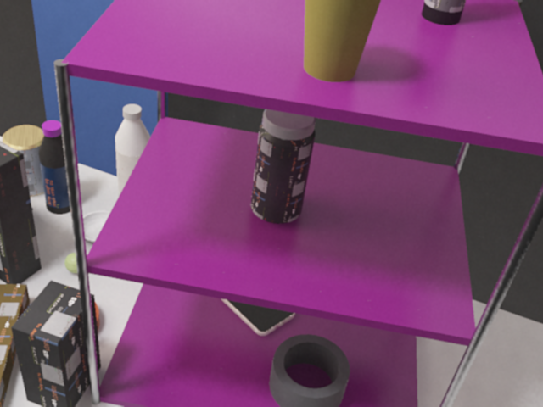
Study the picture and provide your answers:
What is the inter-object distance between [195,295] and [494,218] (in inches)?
72.61

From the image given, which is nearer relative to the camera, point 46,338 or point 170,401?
point 46,338

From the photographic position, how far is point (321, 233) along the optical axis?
812 millimetres

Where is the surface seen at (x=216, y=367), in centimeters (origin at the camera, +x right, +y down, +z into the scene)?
(-7.7, 23.2, 94.2)

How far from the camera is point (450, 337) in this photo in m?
0.712

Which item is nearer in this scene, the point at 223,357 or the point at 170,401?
the point at 170,401

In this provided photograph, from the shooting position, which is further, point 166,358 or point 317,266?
point 166,358

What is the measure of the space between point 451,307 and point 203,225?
30.0 centimetres

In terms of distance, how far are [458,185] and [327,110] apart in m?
0.415

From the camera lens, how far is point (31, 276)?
3.444 feet

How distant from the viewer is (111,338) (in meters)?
0.975

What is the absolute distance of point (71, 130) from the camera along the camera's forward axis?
0.613 meters

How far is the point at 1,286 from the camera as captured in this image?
97.9 centimetres

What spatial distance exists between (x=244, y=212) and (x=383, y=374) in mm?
335

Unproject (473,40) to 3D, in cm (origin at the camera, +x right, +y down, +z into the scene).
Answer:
(20.8, -16.8, 69.6)

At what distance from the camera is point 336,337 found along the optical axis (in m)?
1.009

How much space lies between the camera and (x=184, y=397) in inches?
35.41

